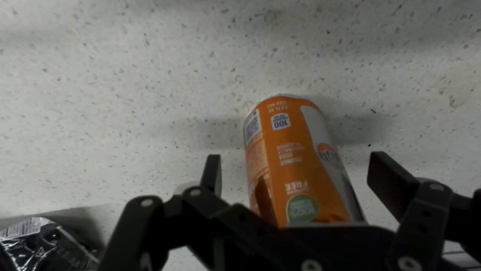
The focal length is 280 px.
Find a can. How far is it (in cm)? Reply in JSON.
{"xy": [291, 151], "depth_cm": 14.4}
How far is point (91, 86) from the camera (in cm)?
16.8
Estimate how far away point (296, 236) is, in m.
0.09
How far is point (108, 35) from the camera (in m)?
0.15
